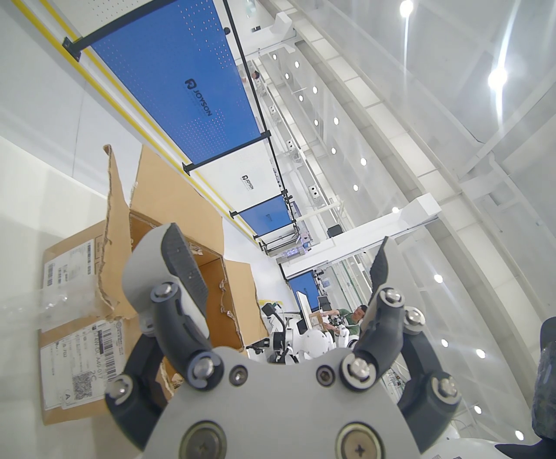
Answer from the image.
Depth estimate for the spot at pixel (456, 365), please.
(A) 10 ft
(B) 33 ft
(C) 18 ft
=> C
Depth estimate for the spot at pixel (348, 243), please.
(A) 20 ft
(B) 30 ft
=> A
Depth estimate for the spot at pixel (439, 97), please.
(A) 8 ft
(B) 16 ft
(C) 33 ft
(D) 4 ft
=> B
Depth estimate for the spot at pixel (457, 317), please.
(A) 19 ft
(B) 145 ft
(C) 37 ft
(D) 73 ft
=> A
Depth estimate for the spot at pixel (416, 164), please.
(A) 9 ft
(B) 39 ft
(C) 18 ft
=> C
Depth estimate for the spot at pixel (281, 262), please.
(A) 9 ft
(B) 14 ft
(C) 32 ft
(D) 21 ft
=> D
